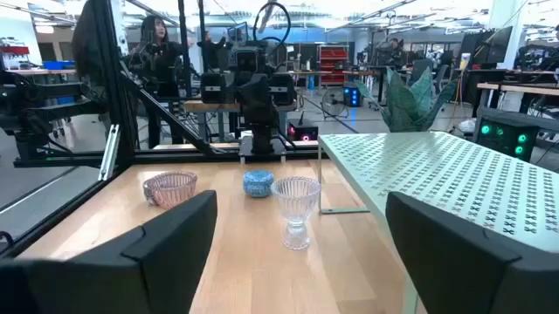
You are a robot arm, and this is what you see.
(1) Please report the distance between the fingertips and the blue patterned holder at (x=257, y=178).
Solution: 17.4 inches
